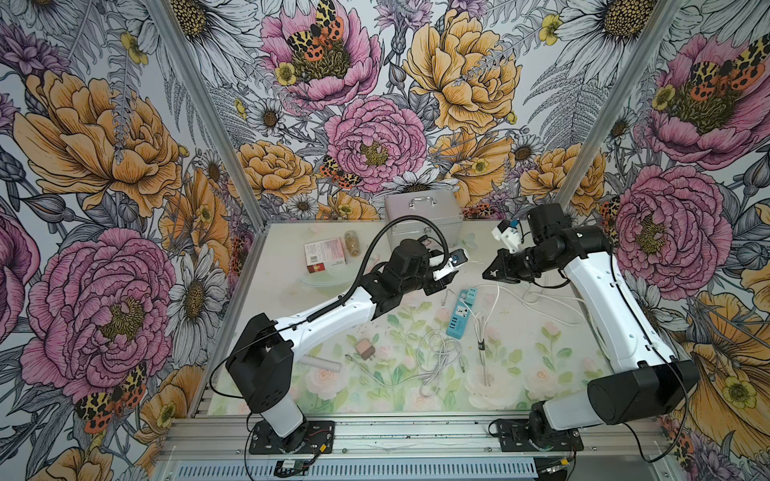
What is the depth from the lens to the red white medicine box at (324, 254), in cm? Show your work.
Real span ≈ 13.8 cm
Edges: (305, 259), (344, 250)
Apparent span = √((344 - 305)² + (259 - 250)²) = 40 px
Focal length ≈ 300 px
Distance = focal length × real span / apparent span = 300 × 13.8 / 40 = 103.5 cm
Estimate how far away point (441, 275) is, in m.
0.684
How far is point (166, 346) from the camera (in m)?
0.757
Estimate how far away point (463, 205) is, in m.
1.227
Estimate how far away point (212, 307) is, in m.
0.949
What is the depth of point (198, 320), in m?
0.882
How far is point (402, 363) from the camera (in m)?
0.883
